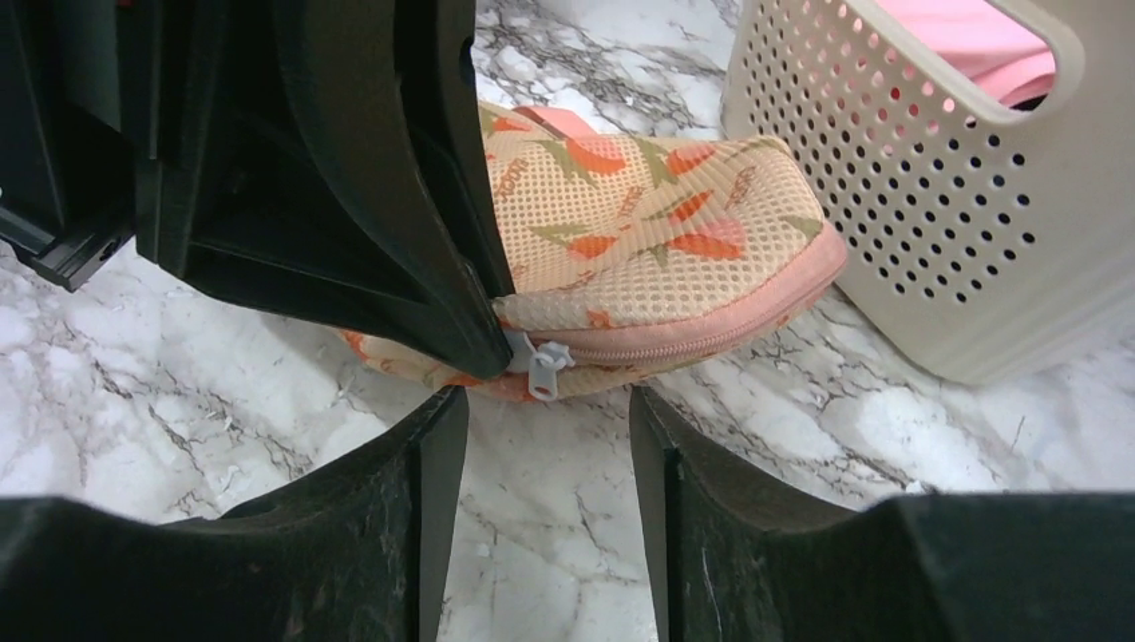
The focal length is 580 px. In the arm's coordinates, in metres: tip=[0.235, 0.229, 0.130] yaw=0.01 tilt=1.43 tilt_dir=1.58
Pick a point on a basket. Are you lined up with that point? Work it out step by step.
Basket: at (975, 193)
Where the gripper would land if it went straight down: (545, 411)
Error right in the picture ≈ 0.158 m
Error up in the picture ≈ 0.089 m
Picture right, in the arm's axes = (cos(yaw), sin(yaw)) = (cos(0.01), sin(0.01)) = (1.000, 0.010)
Picture up, in the arm's axes = (-sin(yaw), cos(yaw)) = (-0.010, 1.000)
Move = error right · picture right + error up · picture up = 0.158 · (1.000, 0.010) + 0.089 · (-0.010, 1.000) = (0.157, 0.091) m
New position = tip + move = (0.235, 0.229) + (0.157, 0.091) = (0.392, 0.320) m
Length of the move = √(0.157² + 0.091²) = 0.181 m
Lined up (within 0.02 m)? 0.181 ≥ 0.02, so no
